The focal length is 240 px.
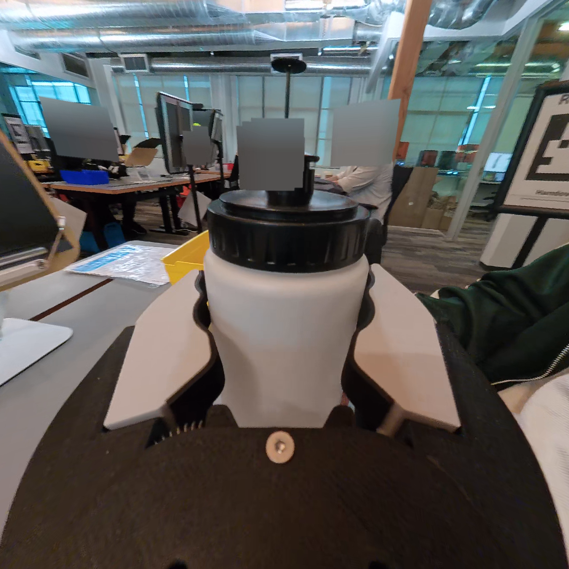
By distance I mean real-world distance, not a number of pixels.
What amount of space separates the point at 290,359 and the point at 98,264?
2.478 feet

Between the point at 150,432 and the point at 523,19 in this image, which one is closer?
the point at 150,432

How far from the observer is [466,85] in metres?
4.720

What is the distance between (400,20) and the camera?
3.013 metres

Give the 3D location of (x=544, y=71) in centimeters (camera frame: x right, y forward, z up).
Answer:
(376.8, 345.9, 308.1)

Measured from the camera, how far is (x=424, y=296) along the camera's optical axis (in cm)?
40.0

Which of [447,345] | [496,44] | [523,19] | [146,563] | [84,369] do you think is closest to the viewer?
[146,563]

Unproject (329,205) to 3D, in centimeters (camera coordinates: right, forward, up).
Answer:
(1.7, 9.2, 3.0)

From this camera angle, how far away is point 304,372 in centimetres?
10.6

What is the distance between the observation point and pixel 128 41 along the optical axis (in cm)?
437.7

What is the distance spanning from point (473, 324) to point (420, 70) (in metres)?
6.463

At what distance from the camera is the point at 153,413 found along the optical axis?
0.060 metres

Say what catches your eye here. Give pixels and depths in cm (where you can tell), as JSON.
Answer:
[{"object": "yellow bin", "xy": [184, 261]}, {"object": "grey table", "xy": [77, 323], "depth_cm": 43.6}, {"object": "black screw cap", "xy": [286, 237], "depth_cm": 8.2}, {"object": "green sleeve", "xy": [508, 308], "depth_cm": 33.3}, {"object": "white bottle", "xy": [286, 323], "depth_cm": 9.4}, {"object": "plastic bag", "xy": [123, 261], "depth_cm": 67.8}]

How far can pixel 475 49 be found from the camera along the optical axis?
382.5 cm

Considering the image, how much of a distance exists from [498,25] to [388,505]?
494.9cm

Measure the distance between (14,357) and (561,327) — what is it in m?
0.723

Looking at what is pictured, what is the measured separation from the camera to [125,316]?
0.461 m

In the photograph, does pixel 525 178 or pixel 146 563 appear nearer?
pixel 146 563
